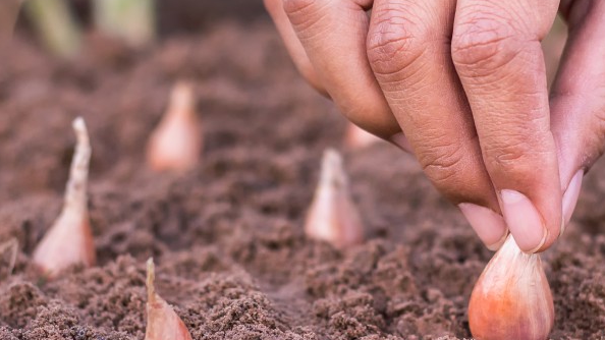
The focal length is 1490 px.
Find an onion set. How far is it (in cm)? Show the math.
Pixel: (71, 219)
Endpoints: (59, 275), (81, 118)
Size in the image = √((81 - 59)² + (275 - 118)²) = 159 px
True size ≈ 4.0 cm
Depth = focal length · true size / size in the image = 1490 · 4.0 / 159 = 37.5 cm
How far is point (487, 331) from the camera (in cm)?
33.8
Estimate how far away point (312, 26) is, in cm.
32.6
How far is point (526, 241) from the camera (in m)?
0.32
